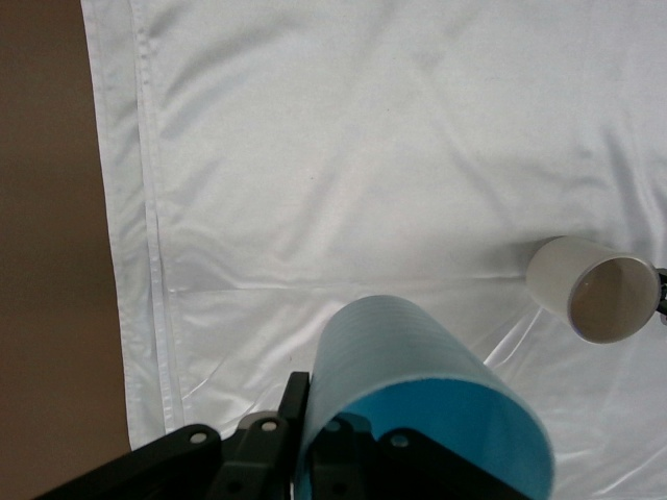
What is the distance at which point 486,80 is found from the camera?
0.401 m

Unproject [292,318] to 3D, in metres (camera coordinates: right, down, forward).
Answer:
(-0.051, 0.073, 0.463)

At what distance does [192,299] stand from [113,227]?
11.1cm

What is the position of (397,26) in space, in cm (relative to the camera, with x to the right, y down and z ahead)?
(5.8, -21.7, 38.2)

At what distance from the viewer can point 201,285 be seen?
0.445 meters

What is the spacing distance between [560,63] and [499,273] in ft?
0.739

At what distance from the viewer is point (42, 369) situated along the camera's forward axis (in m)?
0.465

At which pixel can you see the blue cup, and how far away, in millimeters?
[406, 365], 115 millimeters

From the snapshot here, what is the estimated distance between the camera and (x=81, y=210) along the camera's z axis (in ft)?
1.362

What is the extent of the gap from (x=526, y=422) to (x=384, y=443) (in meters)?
0.057

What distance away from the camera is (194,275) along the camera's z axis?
1.448ft

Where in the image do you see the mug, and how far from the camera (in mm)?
(594, 297), 420 mm

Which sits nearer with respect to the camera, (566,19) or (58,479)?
(566,19)

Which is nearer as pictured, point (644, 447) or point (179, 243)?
point (179, 243)

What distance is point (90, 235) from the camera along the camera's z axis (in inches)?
16.66

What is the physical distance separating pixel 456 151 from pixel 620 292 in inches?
8.50

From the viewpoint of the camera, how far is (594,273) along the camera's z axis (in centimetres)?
43.1

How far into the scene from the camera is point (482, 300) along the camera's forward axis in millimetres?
472

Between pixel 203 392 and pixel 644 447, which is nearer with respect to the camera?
pixel 203 392
